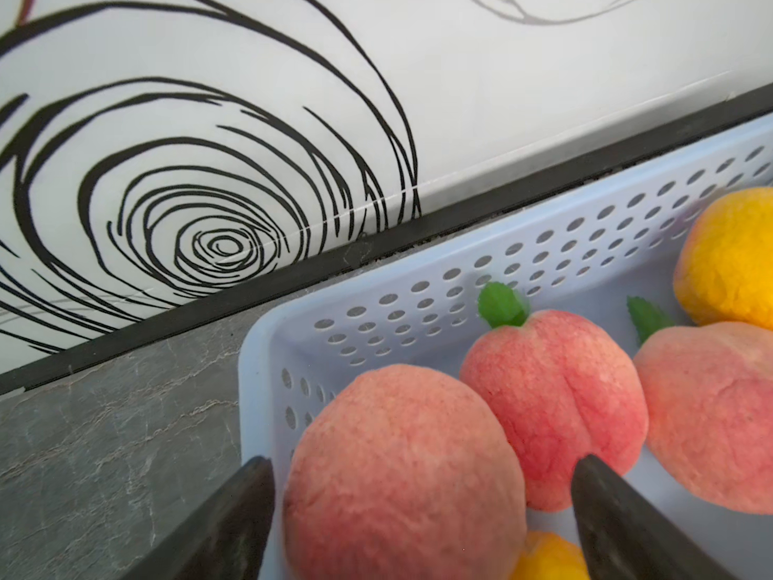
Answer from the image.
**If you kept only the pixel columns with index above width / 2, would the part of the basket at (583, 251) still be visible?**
yes

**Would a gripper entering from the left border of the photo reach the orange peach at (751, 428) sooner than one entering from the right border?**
no

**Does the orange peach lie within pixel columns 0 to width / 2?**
no

